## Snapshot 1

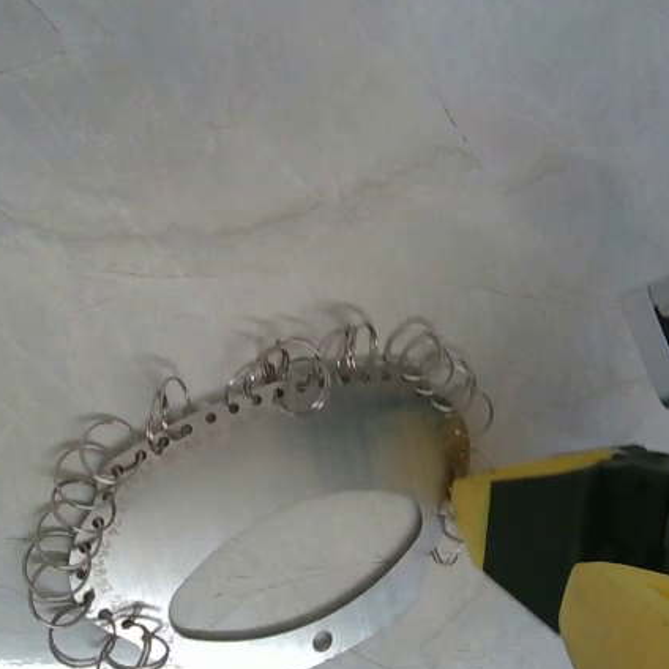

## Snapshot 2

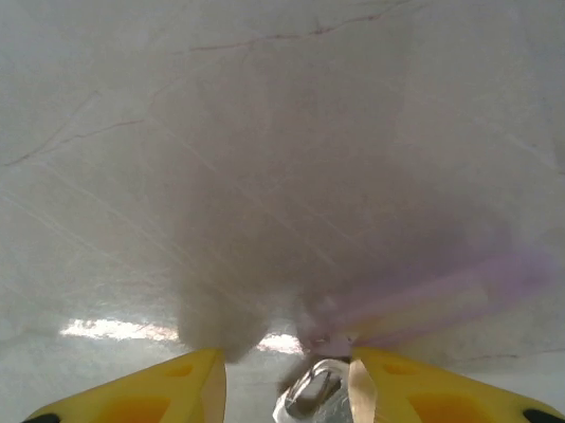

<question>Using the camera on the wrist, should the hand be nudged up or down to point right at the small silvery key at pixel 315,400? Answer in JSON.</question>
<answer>{"value": "down"}</answer>
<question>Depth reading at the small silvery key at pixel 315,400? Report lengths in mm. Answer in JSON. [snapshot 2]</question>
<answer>{"value_mm": 99}</answer>
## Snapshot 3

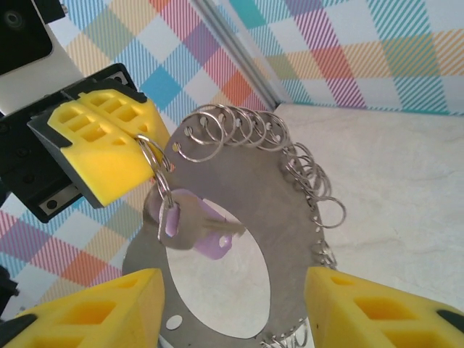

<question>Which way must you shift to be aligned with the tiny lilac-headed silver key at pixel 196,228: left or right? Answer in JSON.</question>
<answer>{"value": "left"}</answer>
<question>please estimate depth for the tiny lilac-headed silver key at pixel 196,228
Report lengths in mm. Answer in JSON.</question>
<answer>{"value_mm": 133}</answer>
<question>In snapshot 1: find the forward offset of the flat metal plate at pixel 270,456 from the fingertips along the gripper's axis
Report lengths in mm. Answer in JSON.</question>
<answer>{"value_mm": 135}</answer>
